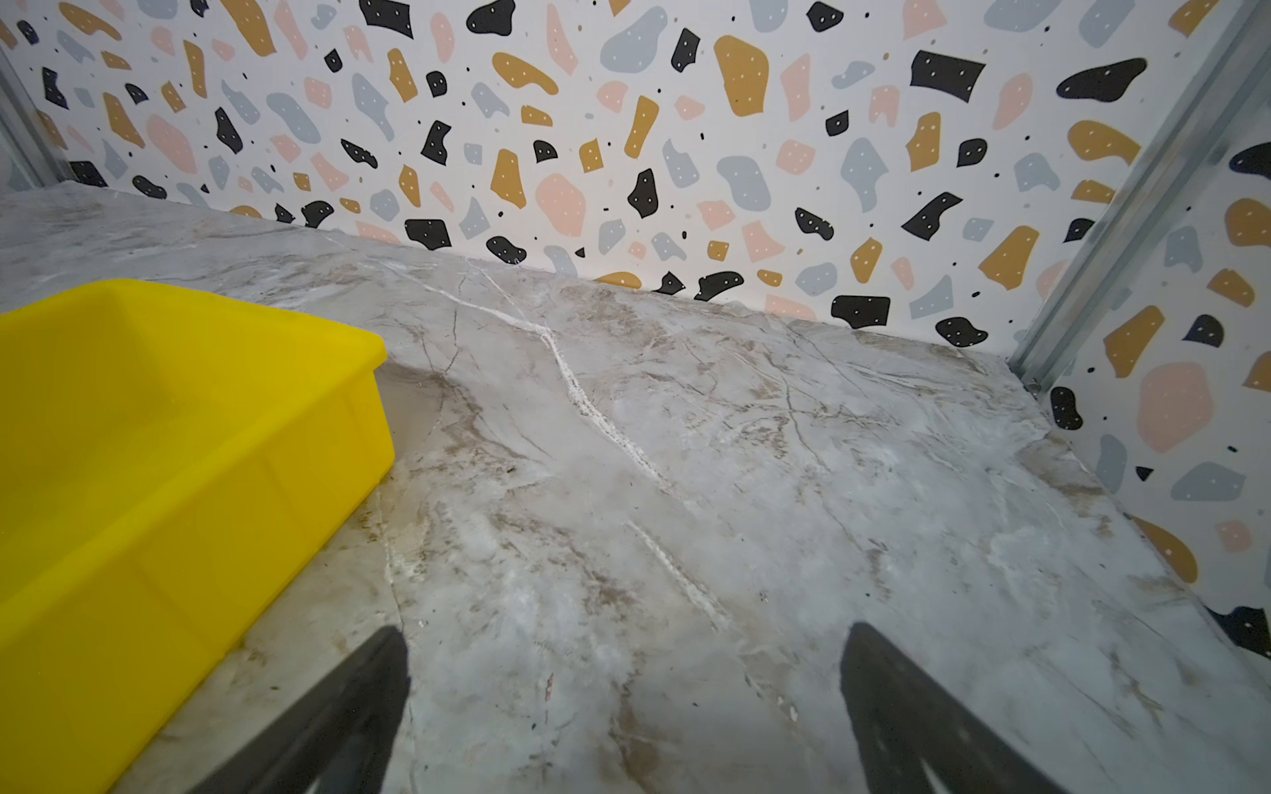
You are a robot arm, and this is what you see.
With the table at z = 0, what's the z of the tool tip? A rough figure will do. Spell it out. ten centimetres
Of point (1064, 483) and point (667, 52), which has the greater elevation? point (667, 52)
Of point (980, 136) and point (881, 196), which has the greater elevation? point (980, 136)
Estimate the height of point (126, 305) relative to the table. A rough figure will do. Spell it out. seven centimetres
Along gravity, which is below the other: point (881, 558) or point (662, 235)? point (881, 558)
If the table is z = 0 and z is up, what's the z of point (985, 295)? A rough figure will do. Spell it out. four centimetres
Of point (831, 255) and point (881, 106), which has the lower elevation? point (831, 255)
